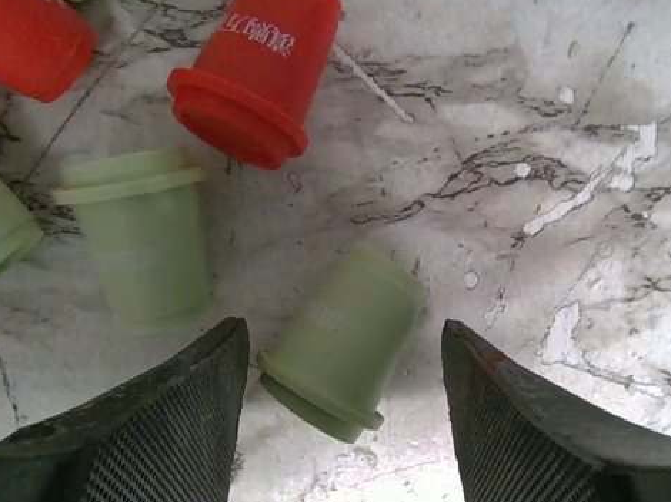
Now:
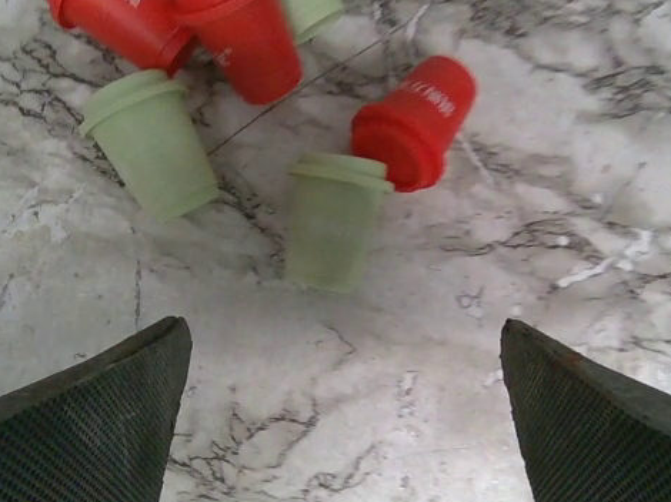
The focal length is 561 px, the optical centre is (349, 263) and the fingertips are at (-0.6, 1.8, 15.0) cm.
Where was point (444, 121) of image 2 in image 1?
[290, 61]
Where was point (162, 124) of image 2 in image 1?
out of view
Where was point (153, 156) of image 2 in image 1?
out of view
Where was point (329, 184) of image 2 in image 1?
[115, 206]
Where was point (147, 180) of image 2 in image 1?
out of view
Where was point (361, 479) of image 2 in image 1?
out of view
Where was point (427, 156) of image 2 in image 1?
[264, 123]
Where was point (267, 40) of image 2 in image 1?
out of view
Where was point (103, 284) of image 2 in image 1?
out of view
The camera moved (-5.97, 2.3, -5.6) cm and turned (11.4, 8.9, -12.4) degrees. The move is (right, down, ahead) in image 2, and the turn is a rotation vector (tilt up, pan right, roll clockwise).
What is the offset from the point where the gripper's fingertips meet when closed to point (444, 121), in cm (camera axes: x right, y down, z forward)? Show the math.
Match in image 1: (290, 61)
Lens distortion: small
Without the rotation = (290, 61) rotated by (-11.4, -8.9, 12.4) degrees = (238, 160)
Disparity in x = 238 - 444 = -206 px
Pixels from centre = 238 - 349 = -111 px
Depth = (focal length * move right - pixels from centre * move ahead) / disparity = (561 * (-5.97) - (-111) * (-5.6)) / (-206) = (-3349.17 - 621.6) / (-206) = -3970.77 / (-206) = 19.3 cm
Right of the camera = (x - centre x) * depth / focal length = (444 - 349) * 19.3 / 561 = 3.3 cm
Down from the camera = (y - centre y) * depth / focal length = (121 - 263) * 19.3 / 561 = -4.9 cm
Offset = (right, down, depth) - fingertips = (3.3, -4.9, 19.3) - (-0.6, 1.8, 15.0) = (3.9, -6.7, 4.3) cm
Between the fingers? no
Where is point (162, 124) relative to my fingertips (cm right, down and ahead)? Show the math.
Match in image 1: out of view, so can't triangulate
Depth by eye: about 17.2 cm
Right of the camera = (x - centre x) * depth / focal length = (162 - 349) * 17.2 / 561 = -5.7 cm
Down from the camera = (y - centre y) * depth / focal length = (124 - 263) * 17.2 / 561 = -4.3 cm
Offset = (right, down, depth) - fingertips = (-5.7, -4.3, 17.2) - (-0.6, 1.8, 15.0) = (-5.1, -6.1, 2.2) cm
Between the fingers? no
